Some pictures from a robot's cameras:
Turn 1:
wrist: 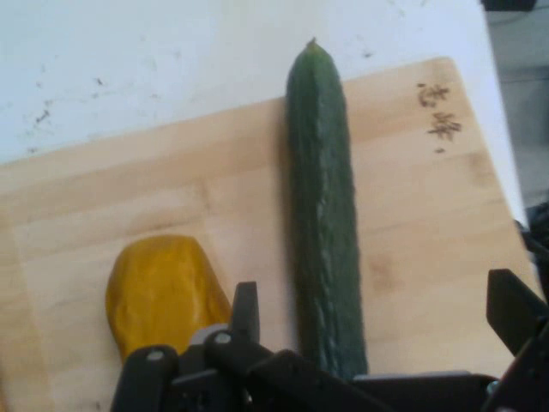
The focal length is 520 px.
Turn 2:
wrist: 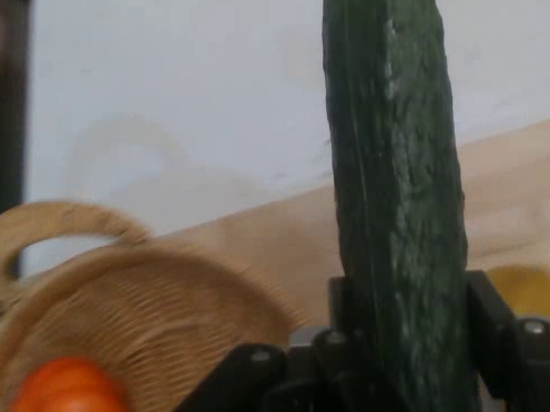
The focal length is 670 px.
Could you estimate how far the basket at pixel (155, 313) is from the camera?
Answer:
~0.432 m
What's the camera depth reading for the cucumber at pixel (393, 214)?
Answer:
~0.153 m
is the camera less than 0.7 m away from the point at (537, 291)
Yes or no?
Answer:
Yes
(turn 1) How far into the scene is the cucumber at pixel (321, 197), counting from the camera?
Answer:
~0.287 m
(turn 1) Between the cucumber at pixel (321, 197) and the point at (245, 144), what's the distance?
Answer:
~0.076 m
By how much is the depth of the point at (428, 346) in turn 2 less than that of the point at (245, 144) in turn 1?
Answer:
0.191 m
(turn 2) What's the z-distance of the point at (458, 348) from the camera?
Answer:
~0.150 m
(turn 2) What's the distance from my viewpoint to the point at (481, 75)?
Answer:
~0.415 m
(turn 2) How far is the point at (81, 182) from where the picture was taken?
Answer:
~0.502 m
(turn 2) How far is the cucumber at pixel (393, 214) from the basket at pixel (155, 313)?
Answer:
~0.305 m
